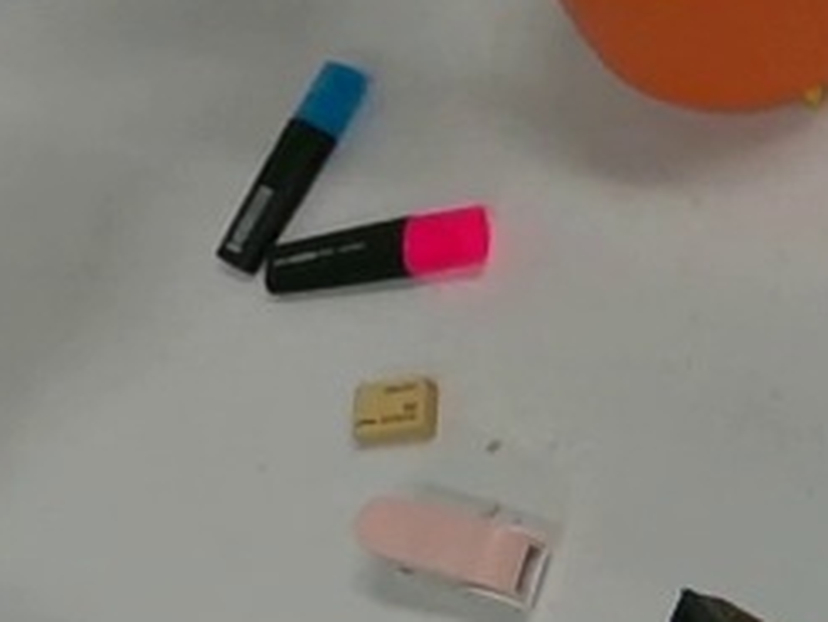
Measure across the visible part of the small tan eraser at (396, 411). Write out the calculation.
Physical span ~ 3.5 cm
Edges: (355, 411), (439, 411)
Apparent span = 439 - 355 = 84 px
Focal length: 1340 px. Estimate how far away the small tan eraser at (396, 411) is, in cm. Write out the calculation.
Depth = focal length * physical span / apparent span = 1340 * 3.5 / 84 = 55.8 cm
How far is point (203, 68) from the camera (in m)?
0.674
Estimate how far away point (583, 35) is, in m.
0.512
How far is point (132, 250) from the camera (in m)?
0.653
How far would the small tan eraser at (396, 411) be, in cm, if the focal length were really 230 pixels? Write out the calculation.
Depth = focal length * physical span / apparent span = 230 * 3.5 / 84 = 9.6 cm
